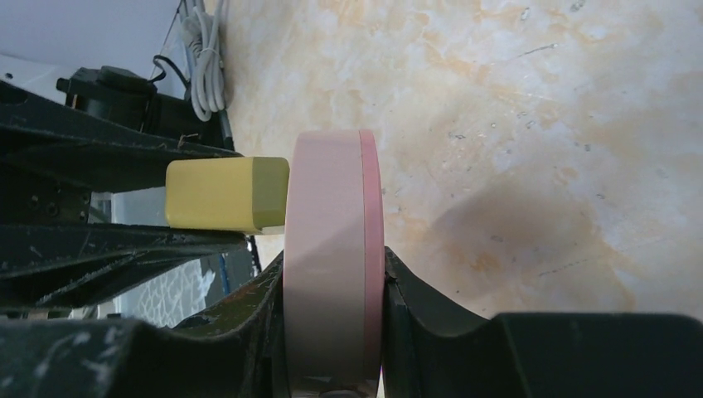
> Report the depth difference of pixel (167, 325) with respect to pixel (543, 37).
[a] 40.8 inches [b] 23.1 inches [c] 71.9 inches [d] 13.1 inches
[d]
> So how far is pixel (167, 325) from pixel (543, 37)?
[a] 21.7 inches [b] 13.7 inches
[a]
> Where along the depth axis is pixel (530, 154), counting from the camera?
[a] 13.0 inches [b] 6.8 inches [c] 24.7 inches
[b]
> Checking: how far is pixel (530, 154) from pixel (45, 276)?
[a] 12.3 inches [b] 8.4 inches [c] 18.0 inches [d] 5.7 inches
[b]
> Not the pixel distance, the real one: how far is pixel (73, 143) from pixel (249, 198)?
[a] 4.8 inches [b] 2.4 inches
[b]
